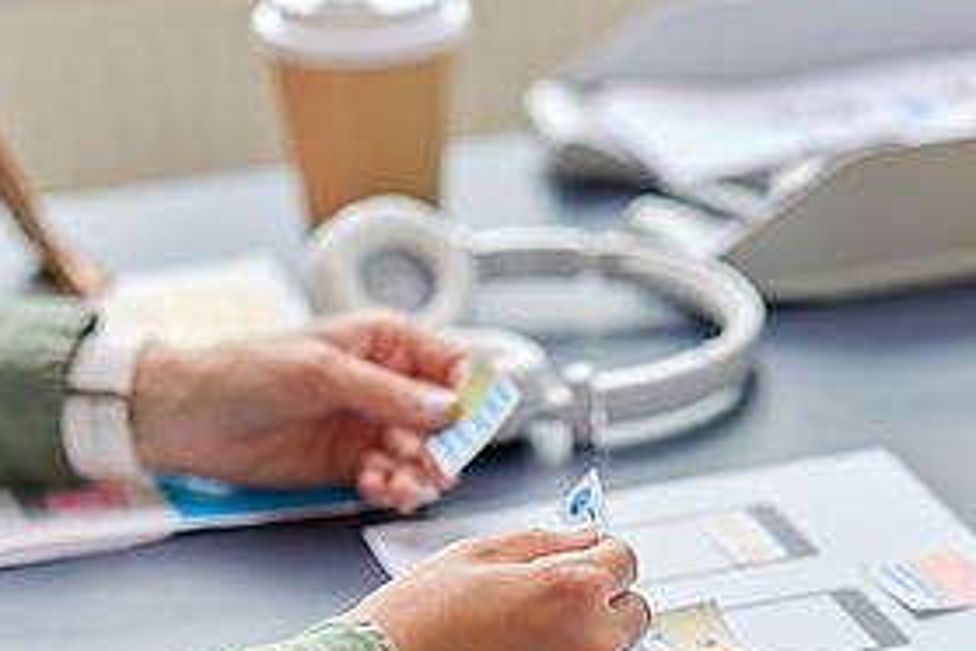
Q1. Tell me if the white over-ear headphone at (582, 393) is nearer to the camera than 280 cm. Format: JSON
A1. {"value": true}

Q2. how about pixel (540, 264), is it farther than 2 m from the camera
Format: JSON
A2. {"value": false}

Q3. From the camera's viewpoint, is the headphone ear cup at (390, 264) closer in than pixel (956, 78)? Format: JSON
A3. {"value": true}

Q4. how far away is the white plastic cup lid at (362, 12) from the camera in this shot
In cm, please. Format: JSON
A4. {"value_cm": 124.1}

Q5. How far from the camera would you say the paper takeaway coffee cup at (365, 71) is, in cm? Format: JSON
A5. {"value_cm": 125.3}

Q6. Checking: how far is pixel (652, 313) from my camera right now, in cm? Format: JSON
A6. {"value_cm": 124.7}

